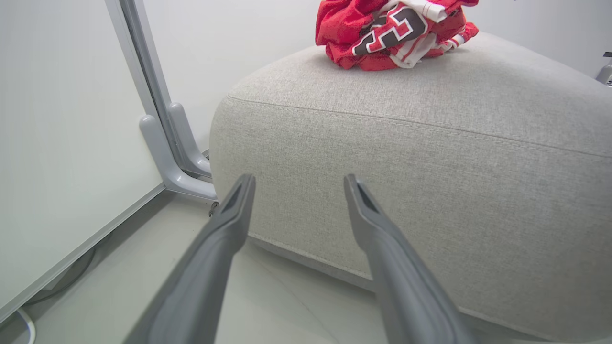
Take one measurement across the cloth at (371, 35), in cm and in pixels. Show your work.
Real span ~ 22.7 cm
Opposite edges: (315, 35), (475, 35)
Span in pixels = 475 - 315 = 160 px
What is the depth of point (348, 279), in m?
0.362
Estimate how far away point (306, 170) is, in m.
0.266
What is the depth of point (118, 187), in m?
0.459
